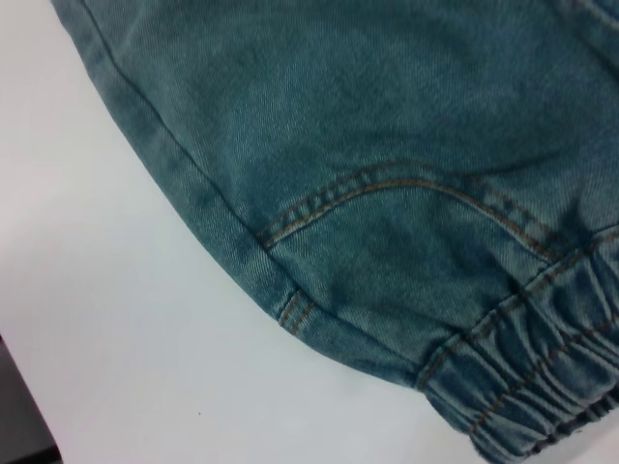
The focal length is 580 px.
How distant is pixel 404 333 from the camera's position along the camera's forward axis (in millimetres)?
214

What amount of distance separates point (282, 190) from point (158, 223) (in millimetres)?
62

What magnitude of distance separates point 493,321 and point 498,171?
5.3 cm

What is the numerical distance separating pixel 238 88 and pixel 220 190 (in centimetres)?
4.0

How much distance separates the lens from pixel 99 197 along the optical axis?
0.259 metres

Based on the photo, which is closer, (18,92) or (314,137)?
(314,137)

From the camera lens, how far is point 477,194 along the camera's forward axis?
208 millimetres

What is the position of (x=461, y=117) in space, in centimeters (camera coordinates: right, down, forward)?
(5.0, -4.0, 20.2)

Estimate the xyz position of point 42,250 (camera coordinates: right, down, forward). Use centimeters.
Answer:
(-12.3, 0.8, 26.6)

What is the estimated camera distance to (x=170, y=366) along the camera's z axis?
24.6 cm

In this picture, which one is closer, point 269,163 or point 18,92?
point 269,163

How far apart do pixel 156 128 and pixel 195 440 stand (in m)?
0.129

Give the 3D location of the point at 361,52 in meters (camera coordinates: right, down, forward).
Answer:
(0.016, -0.064, 0.207)

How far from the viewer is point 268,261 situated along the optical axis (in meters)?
0.223

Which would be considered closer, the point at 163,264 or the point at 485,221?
the point at 485,221

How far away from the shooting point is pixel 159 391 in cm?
24.8

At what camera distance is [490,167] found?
20.6cm

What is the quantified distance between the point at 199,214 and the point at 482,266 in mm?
109

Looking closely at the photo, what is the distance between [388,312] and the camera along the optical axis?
21.4 cm

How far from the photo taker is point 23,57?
270 millimetres

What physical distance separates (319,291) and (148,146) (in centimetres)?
9.4
